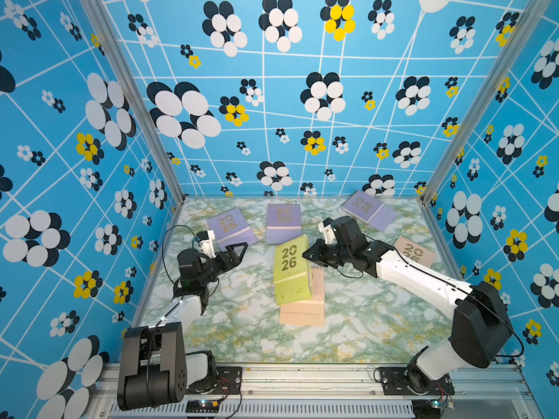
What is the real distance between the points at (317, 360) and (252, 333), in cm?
22.0
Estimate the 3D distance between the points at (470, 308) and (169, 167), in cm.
113.0
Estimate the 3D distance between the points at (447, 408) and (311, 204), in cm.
84.1
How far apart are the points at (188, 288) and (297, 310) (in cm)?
37.6
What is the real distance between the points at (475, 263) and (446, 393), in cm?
47.6
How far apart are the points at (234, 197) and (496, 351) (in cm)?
108.2
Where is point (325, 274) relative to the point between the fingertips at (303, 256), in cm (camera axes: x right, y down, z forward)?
9.0, 9.0, 13.7
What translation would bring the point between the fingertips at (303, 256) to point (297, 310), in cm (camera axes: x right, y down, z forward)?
-1.8, 19.4, 5.2
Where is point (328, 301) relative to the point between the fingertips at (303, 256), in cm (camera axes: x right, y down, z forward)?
9.4, 17.3, 7.9
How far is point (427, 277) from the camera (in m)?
0.512
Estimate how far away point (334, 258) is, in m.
0.714
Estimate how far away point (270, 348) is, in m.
0.815
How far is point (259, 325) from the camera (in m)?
0.858
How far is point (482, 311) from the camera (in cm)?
48.9
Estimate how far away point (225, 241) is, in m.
1.066
